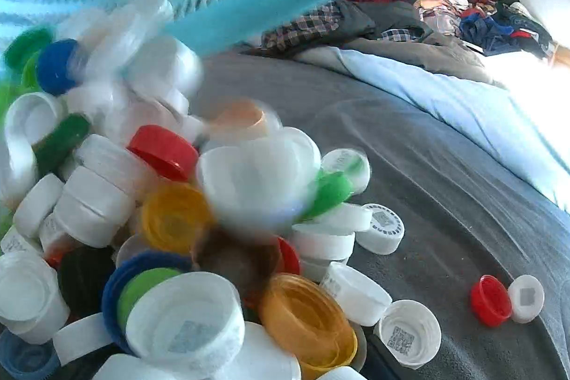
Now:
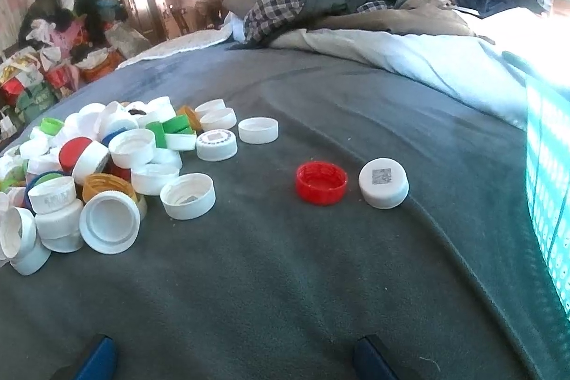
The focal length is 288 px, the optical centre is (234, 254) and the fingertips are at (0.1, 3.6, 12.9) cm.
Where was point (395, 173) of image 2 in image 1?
[538, 295]
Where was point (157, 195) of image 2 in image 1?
[372, 327]
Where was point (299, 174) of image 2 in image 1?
[480, 293]
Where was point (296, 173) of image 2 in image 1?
[477, 290]
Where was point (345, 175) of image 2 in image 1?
[505, 292]
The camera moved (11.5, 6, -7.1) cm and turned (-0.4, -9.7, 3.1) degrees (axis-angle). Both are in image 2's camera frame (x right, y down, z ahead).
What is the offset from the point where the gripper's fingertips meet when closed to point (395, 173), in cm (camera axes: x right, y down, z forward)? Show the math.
Same point in image 1: (538, 295)
Lens distortion: too large to triangulate
Depth by eye ≈ 14.0 cm
Right of the camera ≈ 9.1 cm
Down from the camera ≈ -4.6 cm
From the fingertips = (right, down, depth) - fingertips = (9.1, -4.6, 14.0) - (0.1, 3.6, 12.9) = (9.0, -8.2, 1.1) cm
Would the fingertips close on that exact spot? no
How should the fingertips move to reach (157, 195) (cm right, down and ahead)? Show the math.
Same point in image 1: (372, 327)
Lens distortion: large, but it has little effect on this depth
Without the rotation = (372, 327) rotated by (0.4, 9.7, -3.1) degrees = (442, 323)
Parallax in x = 442 - 157 = 285 px
Pixels from centre = 442 - 234 = 208 px
Depth = (focal length · move right - pixels from centre · move ahead) / parallax = (288 · 11.5 - 208 · (-7.1)) / 285 = (3312 - (-1476.8)) / 285 = 4788.8 / 285 = 16.8 cm
Right of the camera ≈ -4.7 cm
Down from the camera ≈ -3.6 cm
From the fingertips = (right, down, depth) - fingertips = (-4.7, -3.6, 16.8) - (0.1, 3.6, 12.9) = (-4.8, -7.2, 3.9) cm
Would the fingertips close on that exact spot? no
